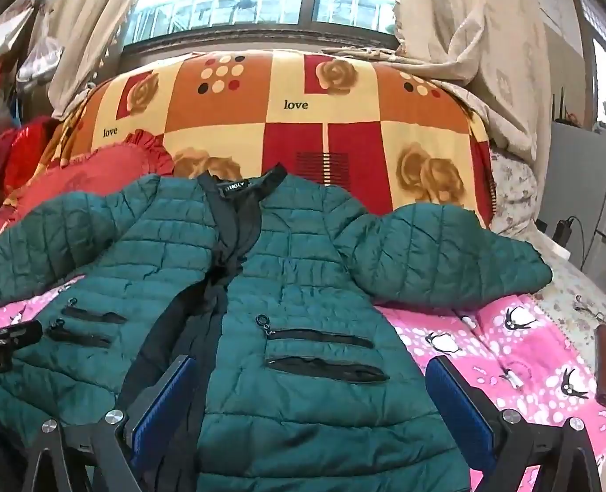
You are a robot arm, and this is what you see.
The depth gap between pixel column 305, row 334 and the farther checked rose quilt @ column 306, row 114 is 0.310 m.
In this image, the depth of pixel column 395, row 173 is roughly 0.565 m.
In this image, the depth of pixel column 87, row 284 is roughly 0.291 m.
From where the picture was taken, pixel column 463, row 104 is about 0.581 m away.
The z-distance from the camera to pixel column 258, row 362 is 0.221 m.
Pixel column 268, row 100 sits 0.575 m from the camera.
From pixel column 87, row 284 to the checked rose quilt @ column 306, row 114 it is 0.546 m.
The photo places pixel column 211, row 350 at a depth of 0.226 m.
